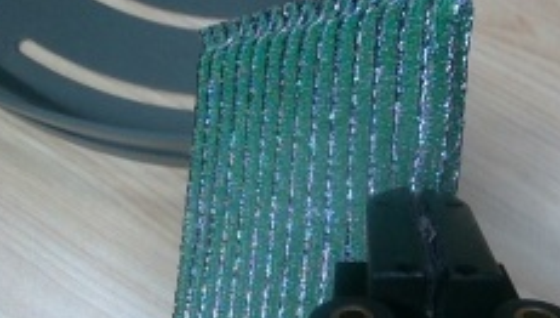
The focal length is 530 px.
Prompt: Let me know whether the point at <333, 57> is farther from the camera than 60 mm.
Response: Yes.

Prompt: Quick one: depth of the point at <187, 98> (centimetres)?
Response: About 25.2 cm.

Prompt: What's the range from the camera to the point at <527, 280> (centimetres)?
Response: About 21.0 cm.

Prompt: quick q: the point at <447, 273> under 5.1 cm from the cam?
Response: No.

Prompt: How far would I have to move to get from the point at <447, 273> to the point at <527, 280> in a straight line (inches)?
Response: About 6.4 in.

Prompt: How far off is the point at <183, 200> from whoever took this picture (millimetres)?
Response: About 239 mm.

